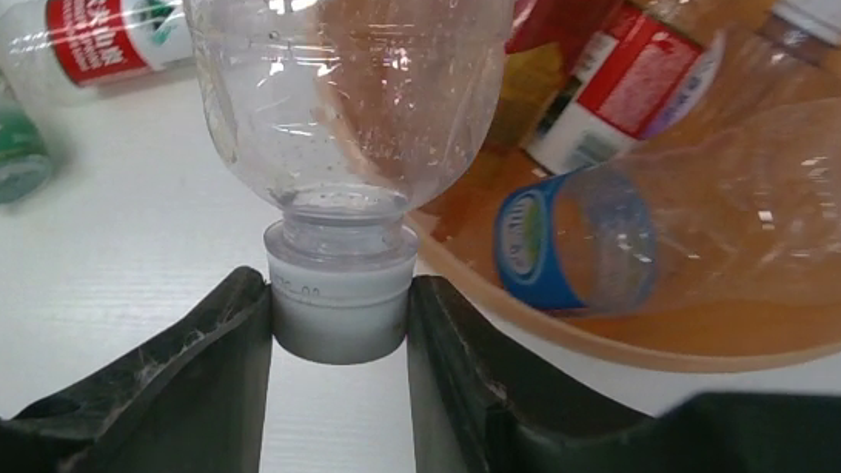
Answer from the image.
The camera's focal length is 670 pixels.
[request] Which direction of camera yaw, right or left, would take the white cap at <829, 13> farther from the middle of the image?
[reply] left
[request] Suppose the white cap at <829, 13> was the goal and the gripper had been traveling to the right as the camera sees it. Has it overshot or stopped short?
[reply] stopped short
